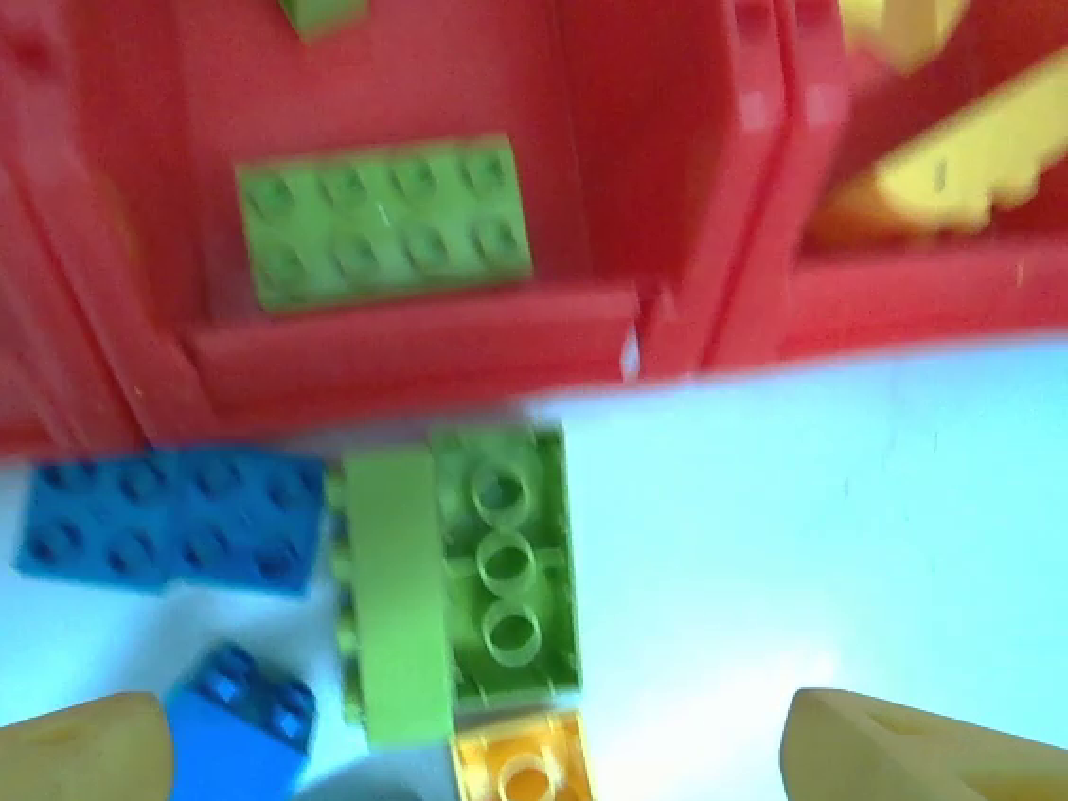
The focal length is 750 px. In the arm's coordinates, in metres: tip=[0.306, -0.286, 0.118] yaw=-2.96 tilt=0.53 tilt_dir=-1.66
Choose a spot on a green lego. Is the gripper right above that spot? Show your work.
Green lego: at (392, 639)
Spot straight below the gripper: (426, 633)
Gap right in the picture ≈ -0.007 m
Gap up in the picture ≈ -0.001 m
Picture right, in the arm's axes = (cos(yaw), sin(yaw)) = (cos(-2.96), sin(-2.96)) = (-0.984, -0.181)
Picture up, in the arm's axes = (-sin(yaw), cos(yaw)) = (0.181, -0.984)
Move = gap right × picture right + gap up × picture up = -0.007 × (-0.984, -0.181) + (-0.001) × (0.181, -0.984) = (0.007, 0.002) m
Goal = tip + move = (0.306, -0.286) + (0.007, 0.002) = (0.313, -0.284) m
Distance to move = √(0.007² + 0.002²) = 0.007 m
Lined up (within 0.02 m)? 0.007 < 0.02, so yes
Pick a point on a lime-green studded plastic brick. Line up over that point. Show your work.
Lime-green studded plastic brick: at (417, 218)
Spot straight below the gripper: (426, 633)
Gap right in the picture ≈ -0.001 m
Gap up in the picture ≈ 0.093 m
Picture right, in the arm's axes = (cos(yaw), sin(yaw)) = (cos(-2.96), sin(-2.96)) = (-0.984, -0.181)
Picture up, in the arm's axes = (-sin(yaw), cos(yaw)) = (0.181, -0.984)
Move = gap right × picture right + gap up × picture up = -0.001 × (-0.984, -0.181) + 0.093 × (0.181, -0.984) = (0.018, -0.091) m
Goal = tip + move = (0.306, -0.286) + (0.018, -0.091) = (0.324, -0.377) m
Distance to move = √(0.018² + (-0.091)²) = 0.093 m
Lined up already (within 0.02 m)? 0.093 ≥ 0.02, so no
